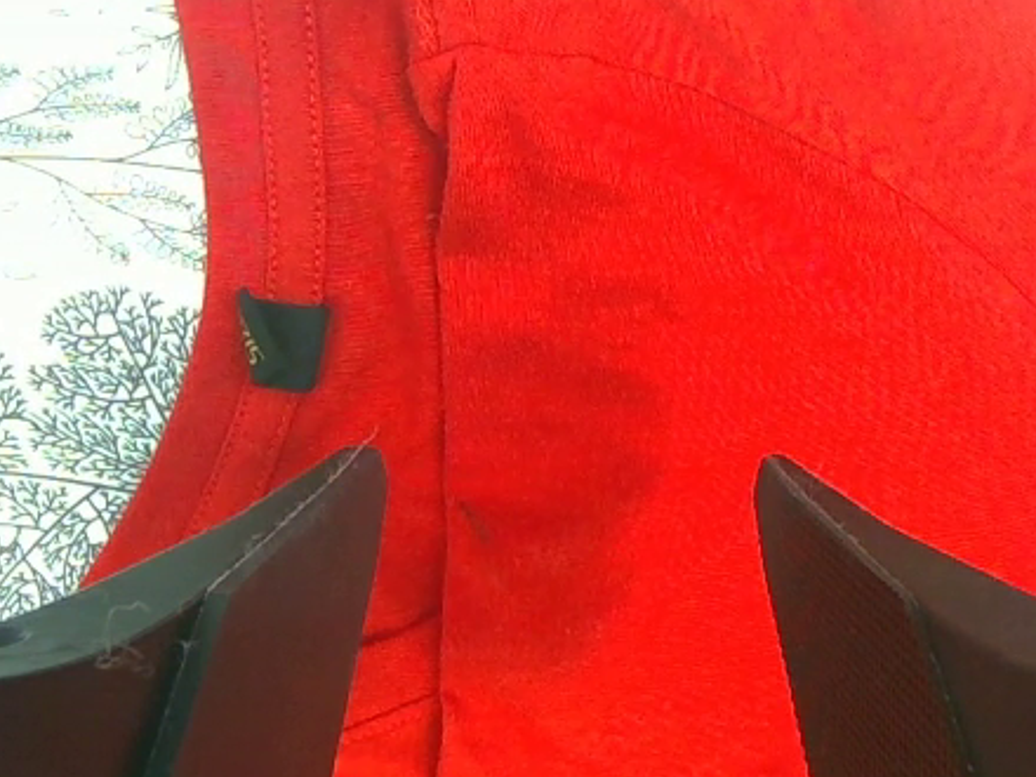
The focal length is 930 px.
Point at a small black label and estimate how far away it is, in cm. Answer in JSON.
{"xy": [283, 333], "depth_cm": 16.9}
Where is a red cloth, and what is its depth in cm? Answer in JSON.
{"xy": [691, 133], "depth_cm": 16.7}
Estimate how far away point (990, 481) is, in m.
0.194
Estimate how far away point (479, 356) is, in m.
0.174
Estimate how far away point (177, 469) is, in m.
0.174
